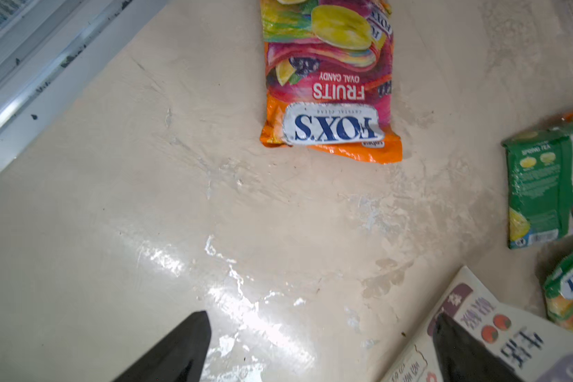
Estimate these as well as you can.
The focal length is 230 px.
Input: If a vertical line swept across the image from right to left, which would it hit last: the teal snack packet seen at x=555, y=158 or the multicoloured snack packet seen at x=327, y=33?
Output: the multicoloured snack packet
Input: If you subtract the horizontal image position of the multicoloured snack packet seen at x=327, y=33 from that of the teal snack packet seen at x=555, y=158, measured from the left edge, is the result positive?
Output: yes
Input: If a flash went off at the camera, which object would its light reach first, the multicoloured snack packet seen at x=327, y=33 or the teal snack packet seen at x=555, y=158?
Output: the multicoloured snack packet
